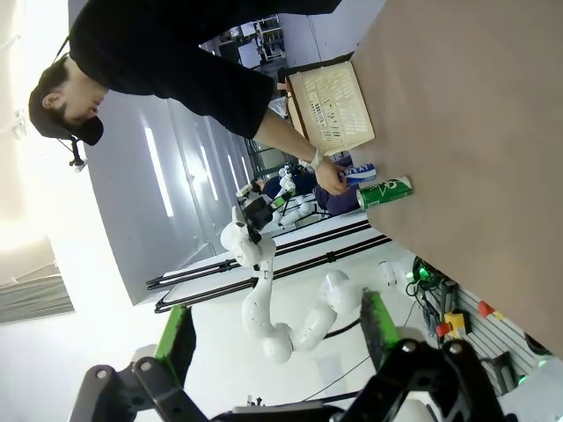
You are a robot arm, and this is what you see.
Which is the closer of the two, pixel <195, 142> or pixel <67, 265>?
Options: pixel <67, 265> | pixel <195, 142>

pixel <67, 265>

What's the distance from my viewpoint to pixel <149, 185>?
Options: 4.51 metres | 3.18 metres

3.18 metres

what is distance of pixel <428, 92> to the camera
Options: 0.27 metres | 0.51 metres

0.51 metres

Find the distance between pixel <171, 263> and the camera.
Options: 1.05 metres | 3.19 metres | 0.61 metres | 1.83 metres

3.19 metres

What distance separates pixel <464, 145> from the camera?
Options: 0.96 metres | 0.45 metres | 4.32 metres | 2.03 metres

0.45 metres

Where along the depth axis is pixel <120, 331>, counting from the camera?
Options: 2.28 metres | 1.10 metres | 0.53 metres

2.28 metres

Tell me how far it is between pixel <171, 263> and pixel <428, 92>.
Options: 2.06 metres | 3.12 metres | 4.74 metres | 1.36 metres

3.12 metres

